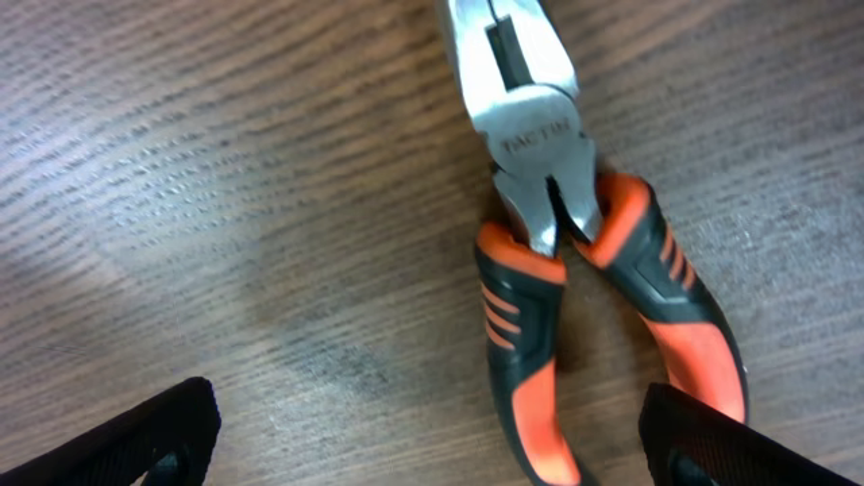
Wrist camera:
Is the pliers at pixel (510,65) on the left or right of the gripper as seen in the photo? -> Right
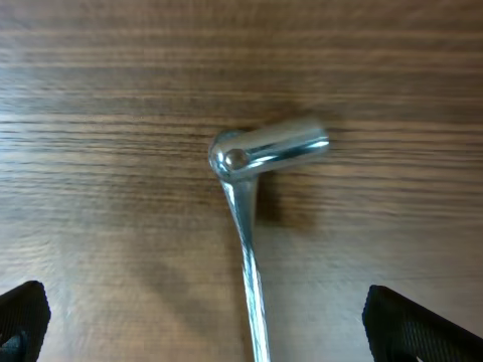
Is the shiny metal L-shaped wrench at pixel (283,145) on the left or right of the gripper as seen in the photo? -> Right
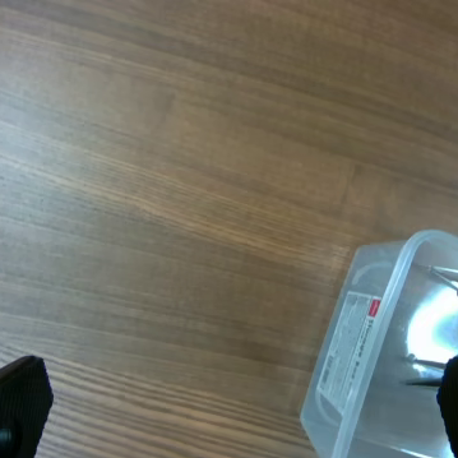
Is the container at pixel (370,416) on the left or right of the gripper as seen in the photo? -> Right
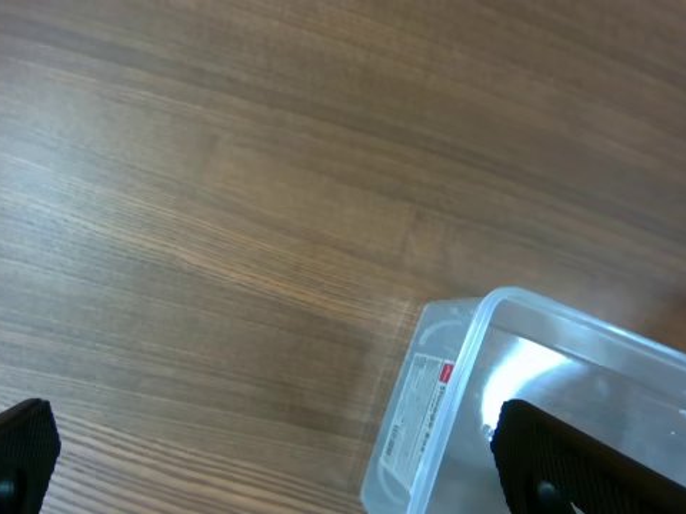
Is the container at pixel (502,347) on the left or right of the gripper as seen in the photo? -> Right
